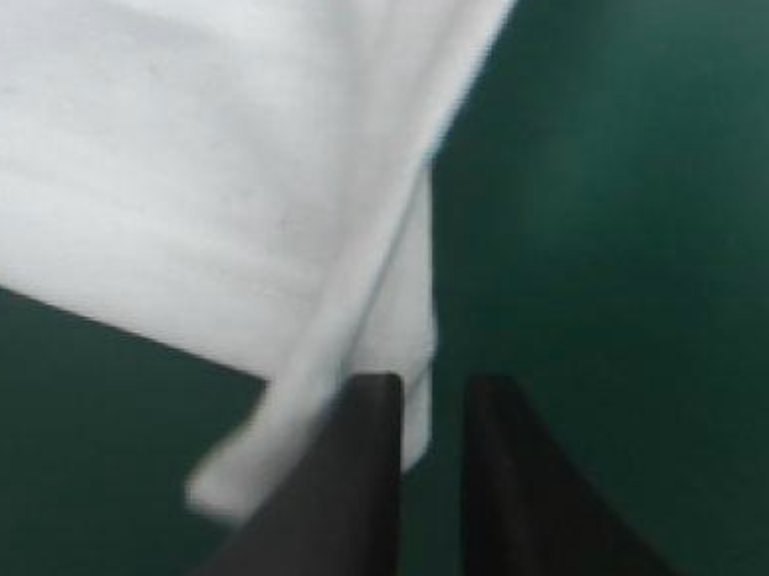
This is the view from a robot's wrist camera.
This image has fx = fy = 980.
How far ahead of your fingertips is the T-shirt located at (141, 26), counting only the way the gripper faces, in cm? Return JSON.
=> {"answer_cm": 5.4}
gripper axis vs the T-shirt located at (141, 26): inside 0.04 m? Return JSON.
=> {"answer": false}
